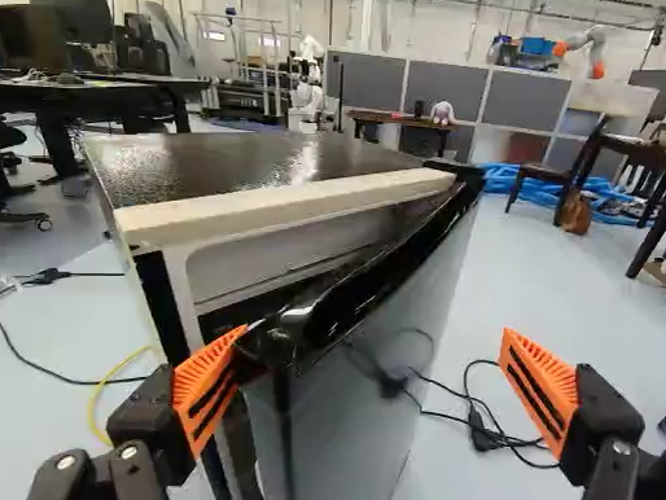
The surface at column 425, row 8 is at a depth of 6758mm.
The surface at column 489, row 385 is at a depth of 1048mm.
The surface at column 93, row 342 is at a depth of 1217mm.
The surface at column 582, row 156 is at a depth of 2365mm.
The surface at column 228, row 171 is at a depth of 402mm.
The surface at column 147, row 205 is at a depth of 296mm.
